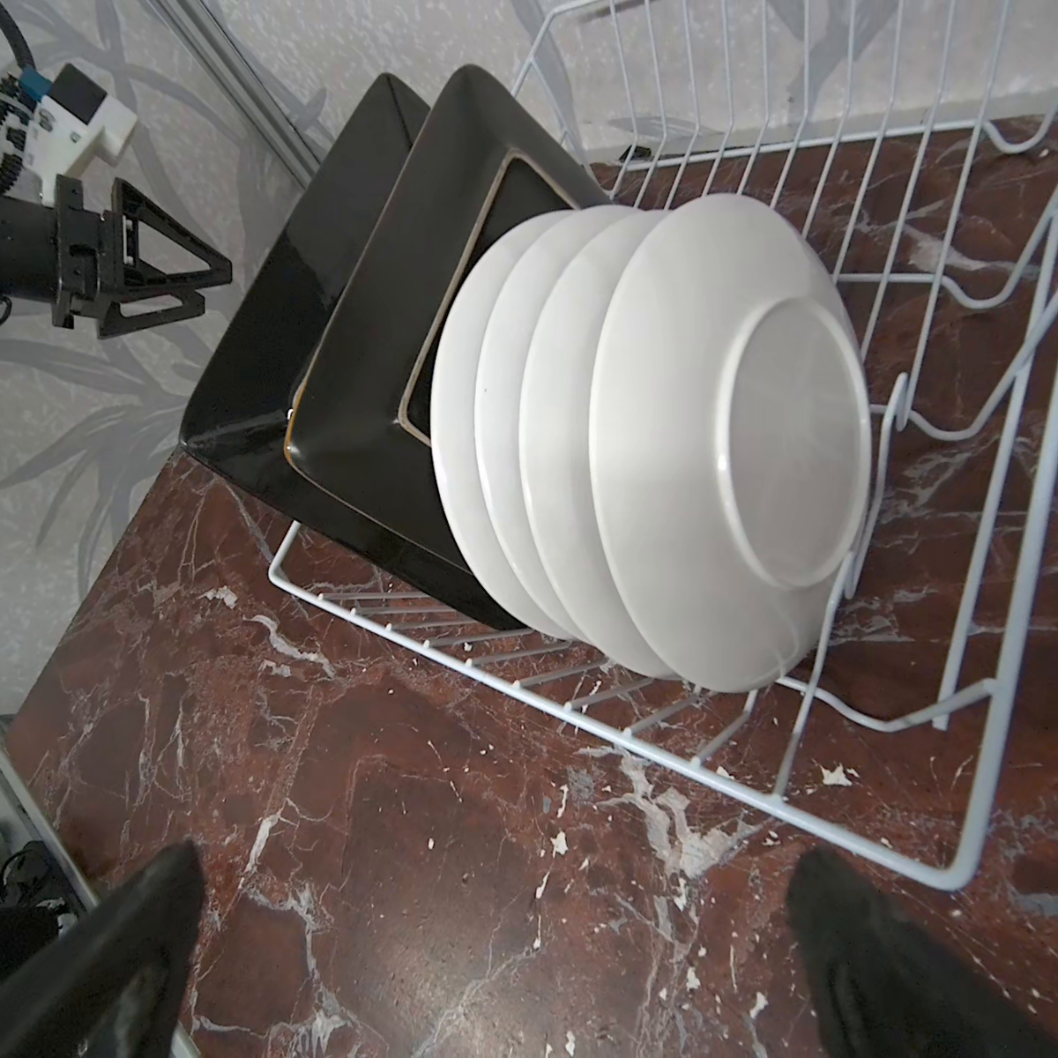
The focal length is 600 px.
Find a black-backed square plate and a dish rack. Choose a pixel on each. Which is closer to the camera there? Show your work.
Black-backed square plate: at (488, 174), depth ≈ 26.9 cm
Dish rack: at (552, 674), depth ≈ 36.6 cm
Compare the depths: 26.9 < 36.6
Closer to the camera: black-backed square plate
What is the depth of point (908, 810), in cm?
26.6
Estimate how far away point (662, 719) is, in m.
0.329
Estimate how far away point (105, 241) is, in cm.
36.6
